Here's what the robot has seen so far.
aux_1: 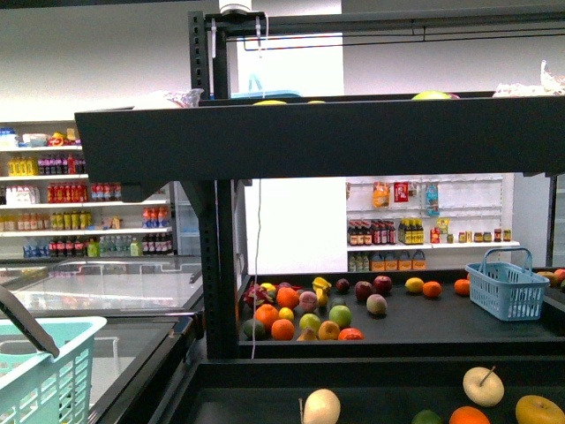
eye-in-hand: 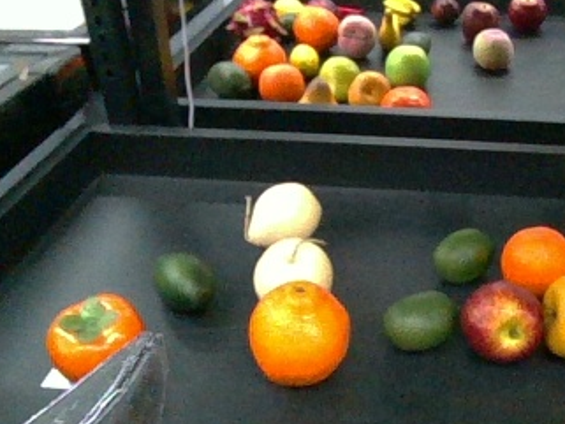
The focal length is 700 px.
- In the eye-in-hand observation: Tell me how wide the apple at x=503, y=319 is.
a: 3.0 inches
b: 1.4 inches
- a
